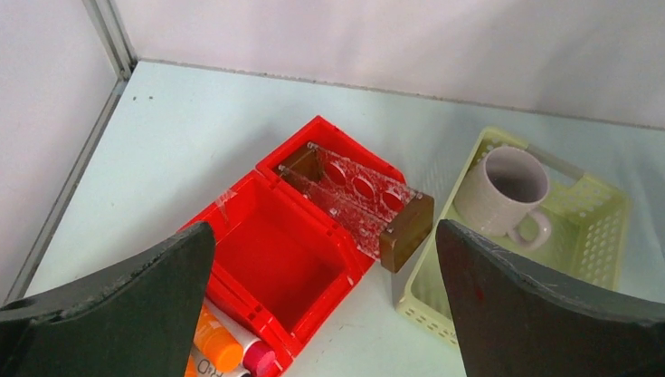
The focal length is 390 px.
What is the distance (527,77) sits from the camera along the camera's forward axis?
0.65 meters

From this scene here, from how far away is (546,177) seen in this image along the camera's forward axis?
506mm

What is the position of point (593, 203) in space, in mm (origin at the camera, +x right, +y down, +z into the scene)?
(361, 21, 539)

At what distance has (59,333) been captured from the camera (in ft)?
0.21

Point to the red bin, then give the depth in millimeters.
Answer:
(285, 254), 499 millimeters

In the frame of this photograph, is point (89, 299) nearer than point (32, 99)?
Yes

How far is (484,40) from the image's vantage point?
594 millimetres

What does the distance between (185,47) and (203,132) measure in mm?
166

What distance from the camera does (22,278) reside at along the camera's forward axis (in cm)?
48.7

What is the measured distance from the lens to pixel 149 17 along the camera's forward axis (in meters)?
0.60

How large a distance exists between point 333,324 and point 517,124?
0.47 meters

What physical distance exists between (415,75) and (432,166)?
0.17m

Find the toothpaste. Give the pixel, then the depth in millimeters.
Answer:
[217, 349], 352 millimeters

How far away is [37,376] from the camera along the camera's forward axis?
0.200ft

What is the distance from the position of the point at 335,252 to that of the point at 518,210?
9.39 inches

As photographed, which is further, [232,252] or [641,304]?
[232,252]

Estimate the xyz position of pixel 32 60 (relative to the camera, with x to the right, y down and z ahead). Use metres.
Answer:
(-0.372, -0.159, 0.470)

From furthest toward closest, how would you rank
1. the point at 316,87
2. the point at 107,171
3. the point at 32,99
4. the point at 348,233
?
1. the point at 316,87
2. the point at 107,171
3. the point at 32,99
4. the point at 348,233

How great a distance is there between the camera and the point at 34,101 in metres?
0.48
